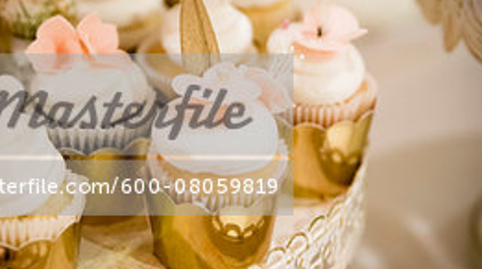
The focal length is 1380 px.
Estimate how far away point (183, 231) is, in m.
0.665
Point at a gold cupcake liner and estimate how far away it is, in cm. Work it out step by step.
Location: (209, 229)
Endpoints: (150, 223), (272, 233)
Size in the image = √((272 - 150)² + (233 - 223)²) = 122 px
Actual size ≈ 5.9 cm
Distance from the camera = focal length · actual size / size in the image = 1380 · 5.9 / 122 = 66.7 cm
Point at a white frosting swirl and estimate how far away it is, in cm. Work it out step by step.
Location: (218, 144)
Endpoints: (152, 146), (277, 142)
Size in the image = √((277 - 152)² + (146 - 142)²) = 125 px
Actual size ≈ 5.9 cm
Distance from the camera = focal length · actual size / size in the image = 1380 · 5.9 / 125 = 65.1 cm
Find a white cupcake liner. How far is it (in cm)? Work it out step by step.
Location: (220, 198)
Endpoints: (159, 185), (279, 185)
Size in the image = 279 - 159 = 120 px
Actual size ≈ 5.7 cm
Distance from the camera = focal length · actual size / size in the image = 1380 · 5.7 / 120 = 65.5 cm
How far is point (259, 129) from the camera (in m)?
0.663
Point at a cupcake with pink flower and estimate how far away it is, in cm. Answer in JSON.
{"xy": [325, 96], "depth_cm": 70.9}
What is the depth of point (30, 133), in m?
0.657
